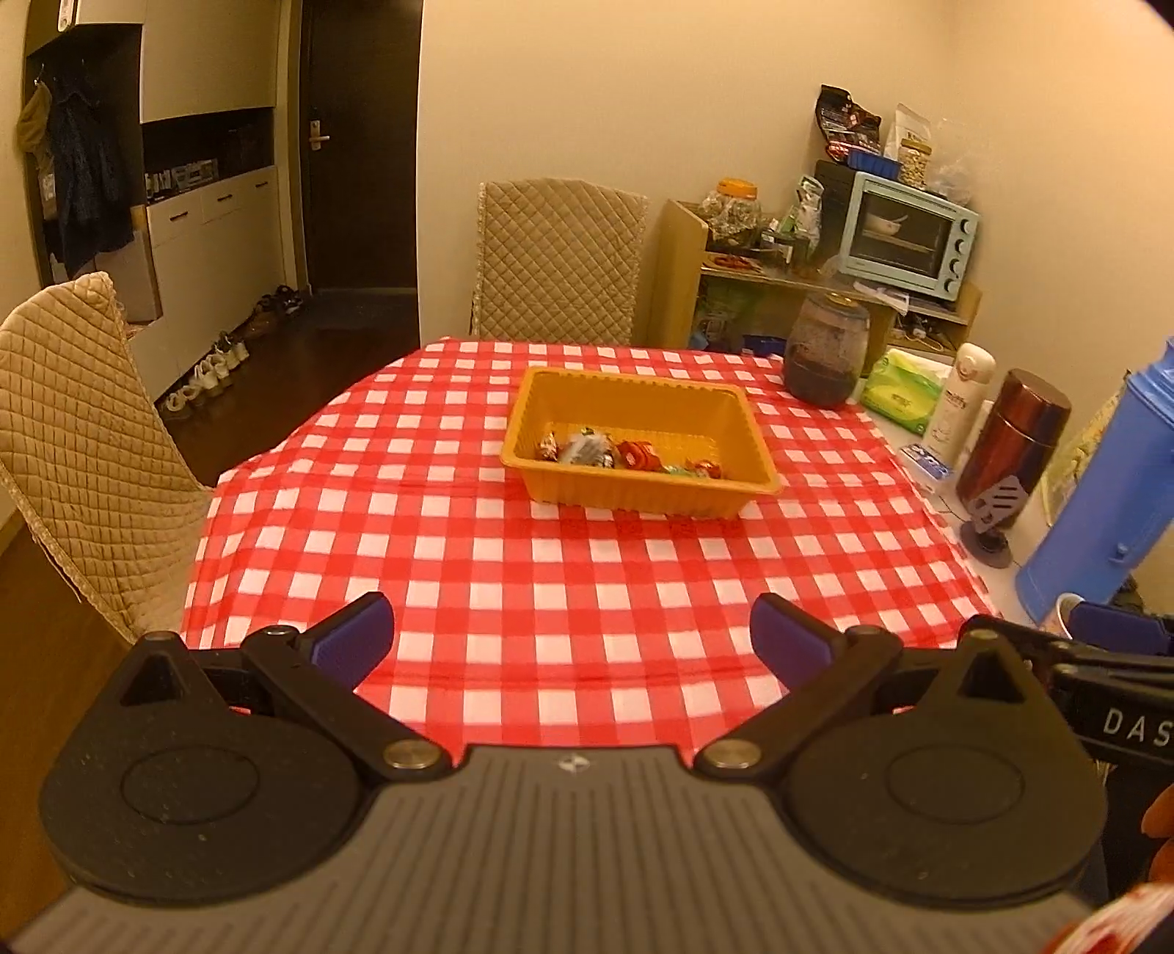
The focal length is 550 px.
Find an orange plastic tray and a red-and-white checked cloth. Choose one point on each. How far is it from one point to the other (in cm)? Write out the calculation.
Orange plastic tray: at (690, 422), depth ≈ 68.3 cm
Red-and-white checked cloth: at (544, 624), depth ≈ 44.2 cm
Offset in the image plane ≈ 25.4 cm
Depth offset = 68.3 - 44.2 = 24.1 cm
Total distance = √(offset in the image plane² + depth offset²) = √(25.4² + 24.1²) = 35.0 cm
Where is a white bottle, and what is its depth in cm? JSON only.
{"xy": [963, 392], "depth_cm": 62.2}
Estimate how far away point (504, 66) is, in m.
1.23
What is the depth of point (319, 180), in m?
2.72
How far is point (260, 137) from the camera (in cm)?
230.9
